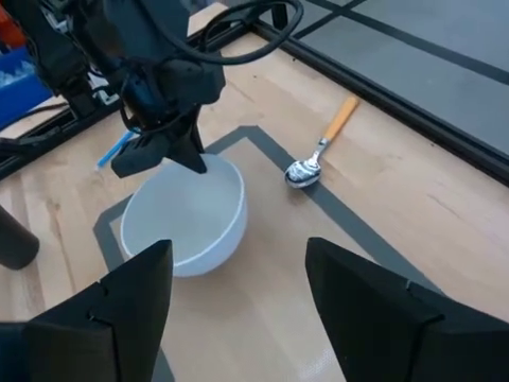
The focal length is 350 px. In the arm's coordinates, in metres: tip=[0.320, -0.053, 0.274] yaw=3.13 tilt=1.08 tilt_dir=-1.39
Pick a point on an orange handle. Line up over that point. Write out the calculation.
Orange handle: at (341, 118)
Going straight down, the gripper lands: below the image
Offset right in the image ≈ 0.101 m
Offset up in the image ≈ 0.341 m
Image right, in the arm's axes = (cos(yaw), sin(yaw)) = (cos(3.13), sin(3.13)) = (-1.000, 0.012)
Image up, in the arm's axes = (-sin(yaw), cos(yaw)) = (-0.012, -1.000)
Move = offset right · image right + offset up · image up = 0.101 · (-1.000, 0.012) + 0.341 · (-0.012, -1.000) = (-0.105, -0.340) m
Target = tip + move = (0.320, -0.053) + (-0.105, -0.340) = (0.215, -0.393) m
Distance to move = √((-0.105)² + (-0.340)²) = 0.356 m
Lined up before moving (within 0.02 m)? 0.356 ≥ 0.02, so no
